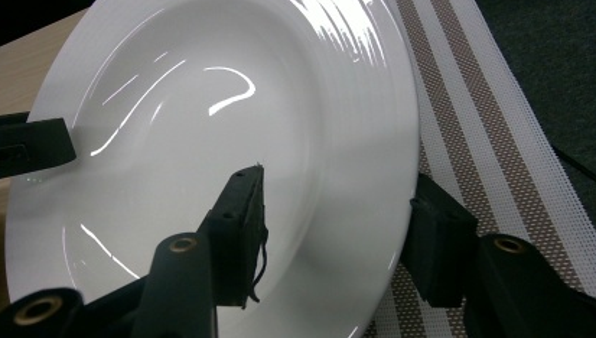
The camera is separated from the spot at 211,111 by seventeen centimetres.
Along the camera's viewing axis, the spot at 549,126 is eighty-nine centimetres out.
The 3D distance between the spot at 211,111 and the spot at 549,126 comes to one hundred five centimetres.
As far as I can tell, the spot at 23,213 is sixteen centimetres from the camera.
In this image, the depth of the spot at 364,165 is roughly nine centimetres.
